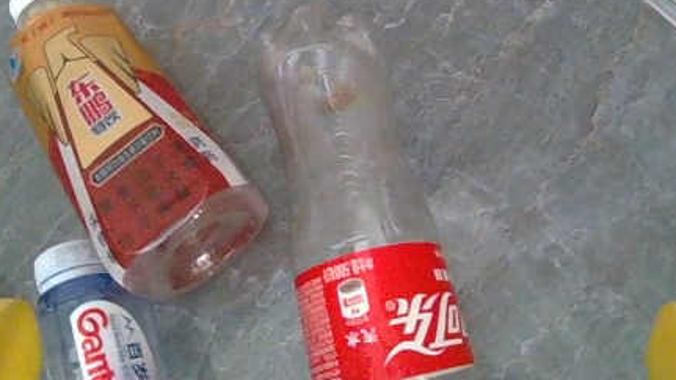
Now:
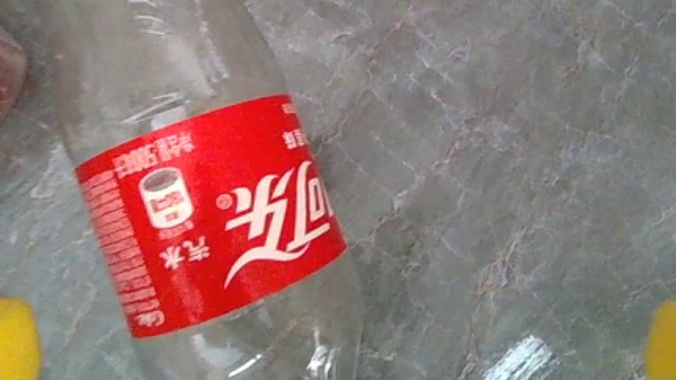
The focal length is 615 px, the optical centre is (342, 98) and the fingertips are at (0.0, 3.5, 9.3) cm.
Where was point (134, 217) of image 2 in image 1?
[331, 309]
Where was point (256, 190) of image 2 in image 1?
[411, 302]
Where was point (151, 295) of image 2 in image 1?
[335, 366]
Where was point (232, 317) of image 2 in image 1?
out of view
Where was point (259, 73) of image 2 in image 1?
[420, 229]
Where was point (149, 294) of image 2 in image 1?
[334, 365]
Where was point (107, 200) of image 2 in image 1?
[315, 297]
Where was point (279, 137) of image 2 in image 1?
[431, 270]
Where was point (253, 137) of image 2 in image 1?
[413, 266]
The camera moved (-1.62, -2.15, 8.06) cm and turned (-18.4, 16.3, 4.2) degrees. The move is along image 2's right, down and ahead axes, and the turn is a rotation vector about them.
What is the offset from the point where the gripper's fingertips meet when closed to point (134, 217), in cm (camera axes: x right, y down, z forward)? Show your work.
In image 1: (331, 309)
Lens distortion: small
With the camera's turn undone = (331, 309) rotated by (18.4, -16.3, -4.2) degrees = (163, 114)
Shift in y = 114 - 217 = -103 px
Pixels from centre = 114 - 98 = 16 px
Depth = (focal length × move down - pixels from centre × move ahead) / shift = (615 × (-2.15) - 16 × 8.06) / (-103) = (-1322.25 - 128.96) / (-103) = -1451.21 / (-103) = 14.1 cm
Right of the camera = (x - centre x) × depth / focal length = (134 - 342) × 14.1 / 615 = -4.8 cm
Down from the camera = (y - centre y) × depth / focal length = (217 - 98) × 14.1 / 615 = 2.7 cm
From the fingertips = (right, down, depth) - fingertips = (-4.8, 2.7, 14.1) - (0.0, 3.5, 9.3) = (-4.8, -0.8, 4.8) cm
Between the fingers? no
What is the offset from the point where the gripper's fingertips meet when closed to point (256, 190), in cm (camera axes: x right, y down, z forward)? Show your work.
In image 1: (411, 302)
Lens distortion: small
With the camera's turn undone = (411, 302) rotated by (18.4, -16.3, -4.2) degrees = (241, 98)
Shift in y = 98 - 190 = -92 px
Pixels from centre = 98 - 98 = 0 px
Depth = (focal length × move down - pixels from centre × move ahead) / shift = (615 × (-2.15) - 0 × 8.06) / (-92) = (-1322.25 - 0) / (-92) = -1322.25 / (-92) = 14.4 cm
Right of the camera = (x - centre x) × depth / focal length = (256 - 342) × 14.4 / 615 = -2.0 cm
Down from the camera = (y - centre y) × depth / focal length = (190 - 98) × 14.4 / 615 = 2.2 cm
From the fingertips = (right, down, depth) - fingertips = (-2.0, 2.2, 14.4) - (0.0, 3.5, 9.3) = (-2.0, -1.3, 5.1) cm
Between the fingers? no
